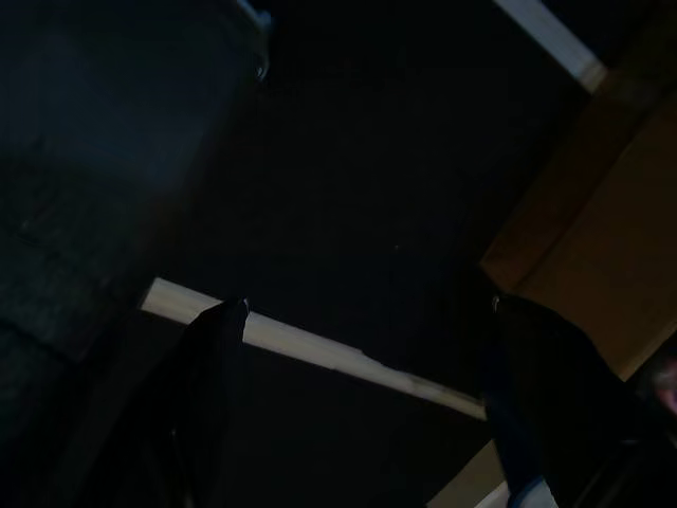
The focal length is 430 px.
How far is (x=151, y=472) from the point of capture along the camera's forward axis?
0.204 feet

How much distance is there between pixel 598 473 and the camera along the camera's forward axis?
67 mm

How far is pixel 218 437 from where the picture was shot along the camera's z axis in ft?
0.262

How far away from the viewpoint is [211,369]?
3.06 inches

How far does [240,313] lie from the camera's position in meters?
0.100
